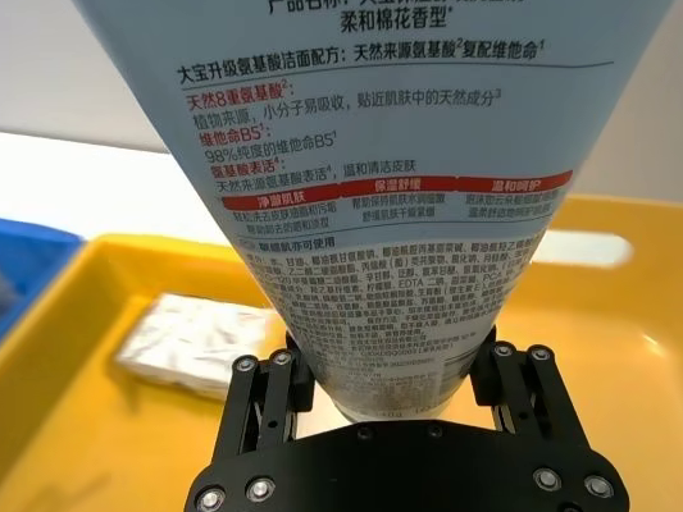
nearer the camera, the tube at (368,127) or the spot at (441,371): The tube at (368,127)
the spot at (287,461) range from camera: 0.115 m
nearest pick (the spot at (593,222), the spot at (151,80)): The spot at (151,80)
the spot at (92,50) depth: 0.527 m
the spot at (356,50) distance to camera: 0.064 m
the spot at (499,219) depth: 0.087 m
